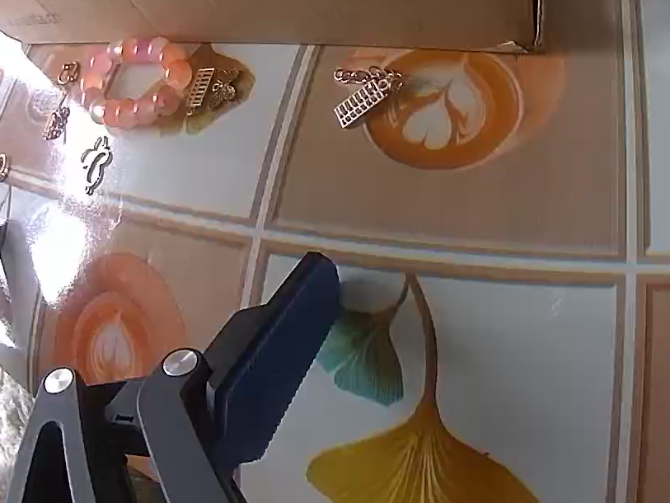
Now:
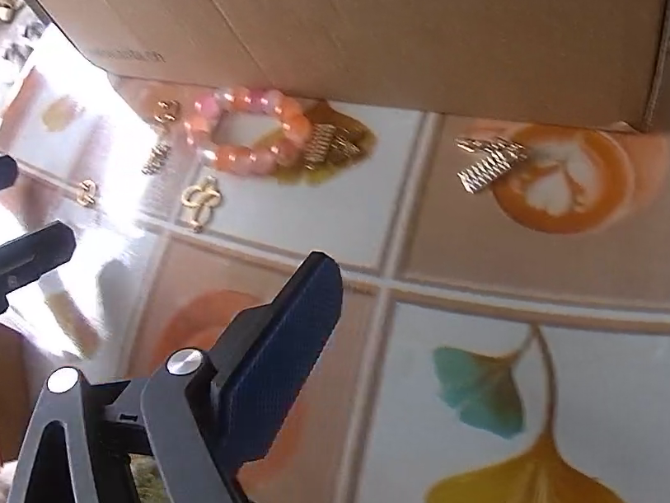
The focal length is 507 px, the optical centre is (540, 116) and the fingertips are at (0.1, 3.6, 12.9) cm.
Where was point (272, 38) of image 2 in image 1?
out of view
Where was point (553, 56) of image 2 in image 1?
out of view
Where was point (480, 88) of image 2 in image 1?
[351, 12]
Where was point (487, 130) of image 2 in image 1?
[366, 59]
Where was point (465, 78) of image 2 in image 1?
[333, 2]
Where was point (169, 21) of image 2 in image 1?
out of view
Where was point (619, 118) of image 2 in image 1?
[506, 37]
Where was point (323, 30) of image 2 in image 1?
out of view
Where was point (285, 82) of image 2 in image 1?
[169, 29]
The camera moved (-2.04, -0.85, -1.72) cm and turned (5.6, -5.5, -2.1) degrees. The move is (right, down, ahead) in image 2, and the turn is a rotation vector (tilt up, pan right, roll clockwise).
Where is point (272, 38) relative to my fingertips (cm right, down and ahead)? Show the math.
Match in image 1: out of view, so can't triangulate
Estimated depth ≈ 15.1 cm
Right of the camera ≈ -8.9 cm
Down from the camera ≈ -2.6 cm
From the fingertips = (right, down, depth) - fingertips = (-8.9, -2.6, 15.1) - (0.1, 3.6, 12.9) = (-9.0, -6.2, 2.2) cm
Between the fingers? no
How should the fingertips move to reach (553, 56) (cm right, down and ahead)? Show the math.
Match in image 1: out of view, so can't triangulate
Estimated depth ≈ 13.7 cm
Right of the camera = (x - centre x) * depth / focal length = (553 - 540) * 13.7 / 507 = 0.4 cm
Down from the camera = (y - centre y) * depth / focal length = (56 - 116) * 13.7 / 507 = -1.6 cm
From the fingertips = (right, down, depth) - fingertips = (0.4, -1.6, 13.7) - (0.1, 3.6, 12.9) = (0.3, -5.2, 0.8) cm
Between the fingers? no
